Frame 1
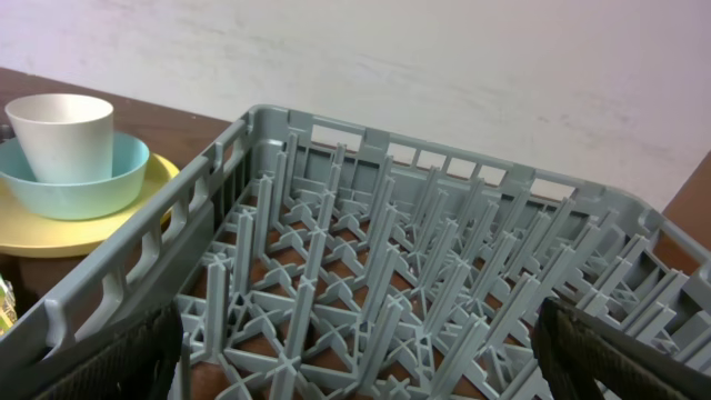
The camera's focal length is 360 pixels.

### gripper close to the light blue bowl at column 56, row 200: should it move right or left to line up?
Left.

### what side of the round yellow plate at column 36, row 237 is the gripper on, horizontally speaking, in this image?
Right.

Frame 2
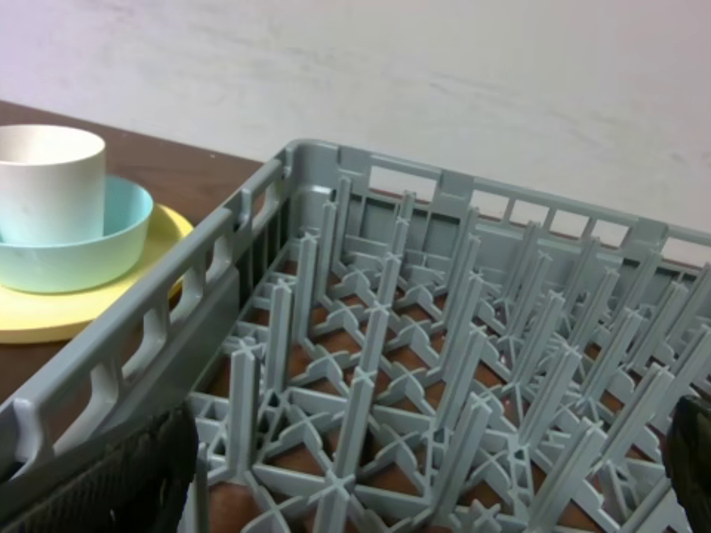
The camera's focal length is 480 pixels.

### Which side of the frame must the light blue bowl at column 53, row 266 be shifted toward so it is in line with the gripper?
Right.

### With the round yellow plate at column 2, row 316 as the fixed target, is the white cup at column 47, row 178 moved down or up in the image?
Down.

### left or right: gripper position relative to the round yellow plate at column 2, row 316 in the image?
Right.

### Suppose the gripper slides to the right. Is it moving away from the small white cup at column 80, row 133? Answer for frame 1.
Yes.

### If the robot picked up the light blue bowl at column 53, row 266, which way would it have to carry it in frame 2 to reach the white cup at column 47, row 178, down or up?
Up.

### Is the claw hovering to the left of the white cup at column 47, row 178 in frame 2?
No.

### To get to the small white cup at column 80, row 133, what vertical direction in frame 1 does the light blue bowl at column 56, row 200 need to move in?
Up.

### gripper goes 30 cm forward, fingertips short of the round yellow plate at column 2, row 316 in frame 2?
No.

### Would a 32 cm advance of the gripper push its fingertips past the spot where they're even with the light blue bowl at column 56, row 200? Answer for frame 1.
Yes.

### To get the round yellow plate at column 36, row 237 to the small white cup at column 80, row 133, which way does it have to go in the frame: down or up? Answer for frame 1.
Up.

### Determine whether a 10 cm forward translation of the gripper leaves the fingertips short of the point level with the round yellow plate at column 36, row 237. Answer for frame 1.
Yes.

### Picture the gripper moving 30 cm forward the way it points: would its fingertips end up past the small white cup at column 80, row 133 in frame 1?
Yes.

